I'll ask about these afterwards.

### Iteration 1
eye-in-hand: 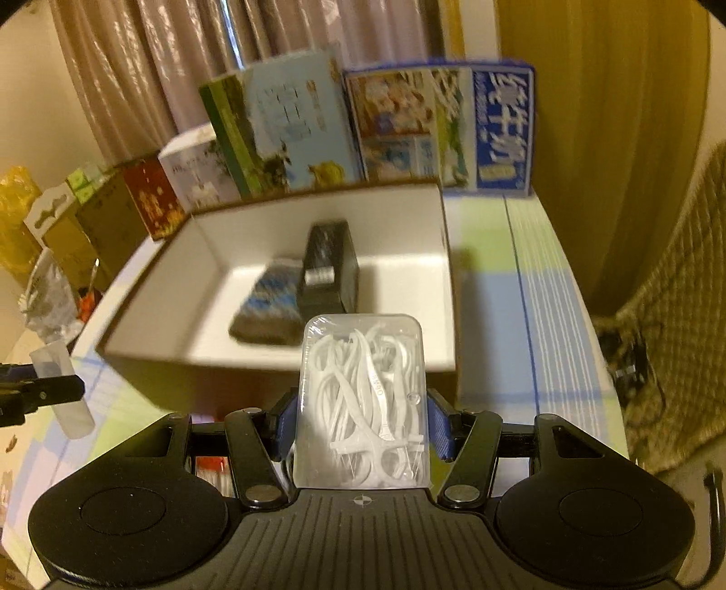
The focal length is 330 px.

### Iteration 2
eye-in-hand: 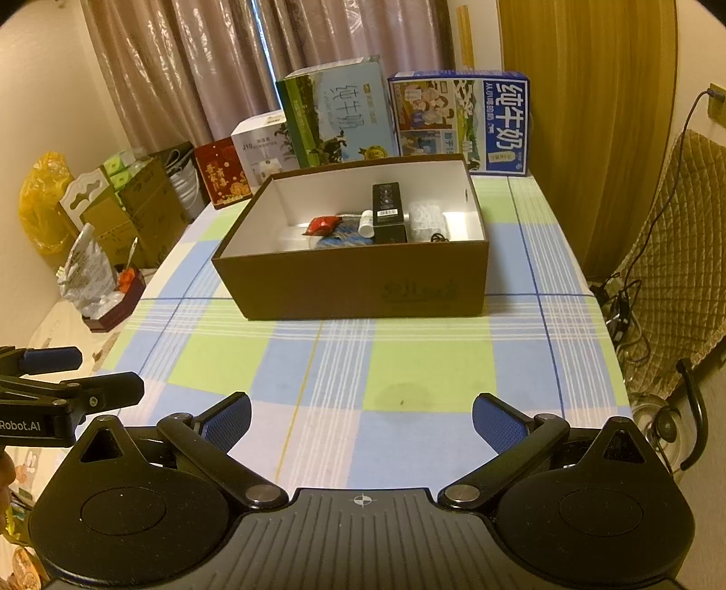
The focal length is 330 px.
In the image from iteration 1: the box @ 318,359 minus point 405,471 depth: 24 mm
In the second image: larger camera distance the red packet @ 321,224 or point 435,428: the red packet @ 321,224
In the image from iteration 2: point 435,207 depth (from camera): 563 mm
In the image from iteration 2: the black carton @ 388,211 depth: 475 mm
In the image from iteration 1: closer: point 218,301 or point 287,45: point 218,301
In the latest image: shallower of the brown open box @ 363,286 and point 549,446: point 549,446
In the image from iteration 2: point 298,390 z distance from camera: 396 mm
